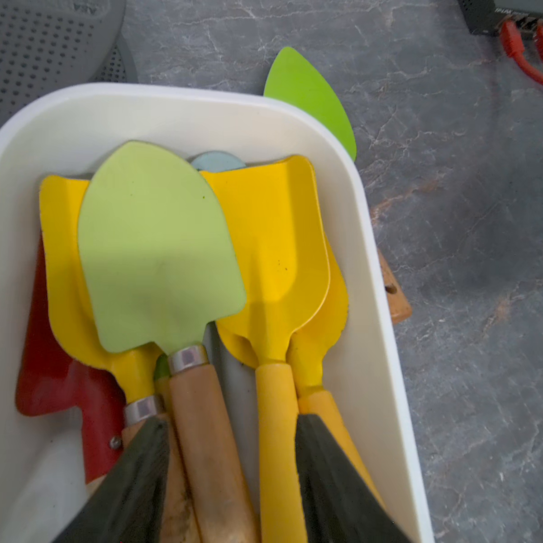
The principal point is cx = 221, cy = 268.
What is the position of the pale green blade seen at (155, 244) in cm, measured from the camera along the axes x right, y down, z forward? -> -3.5, -0.8, 14.6
